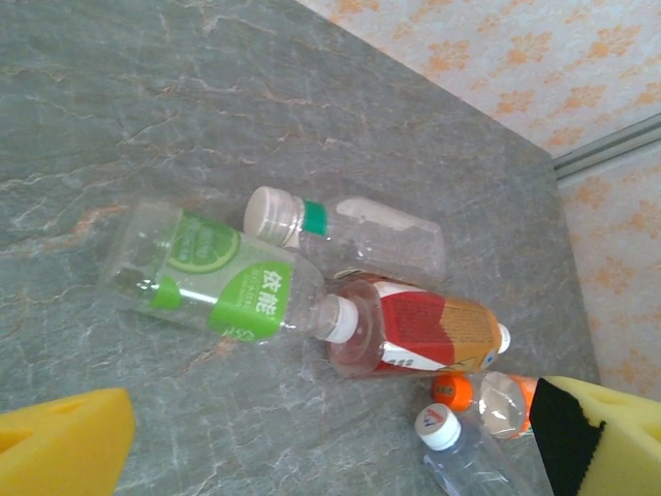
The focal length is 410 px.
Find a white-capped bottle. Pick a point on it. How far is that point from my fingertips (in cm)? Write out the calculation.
Where the fingertips would meet: at (330, 399), depth ~ 9.4 cm
White-capped bottle: at (352, 233), depth ~ 29.3 cm
Forward = object depth - fingertip depth = 29.3 - 9.4 = 19.9 cm
Right of the fingertips ~ 1.8 cm
Down from the fingertips ~ -4.6 cm
Total distance = sqrt(forward**2 + right**2 + down**2) = sqrt(19.9**2 + 1.8**2 + (-4.6)**2) = 20.5 cm
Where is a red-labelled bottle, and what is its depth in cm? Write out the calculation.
Position in the image: (414, 330)
Edge pixels: (419, 288), (419, 373)
Span in pixels = 373 - 288 = 85 px
Physical span ~ 6.1 cm
Distance from the camera = focal length * physical span / span in pixels = 410 * 6.1 / 85 = 29.4 cm
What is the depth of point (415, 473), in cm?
33.2
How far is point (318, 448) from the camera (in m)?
0.288
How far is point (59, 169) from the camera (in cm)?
23.9
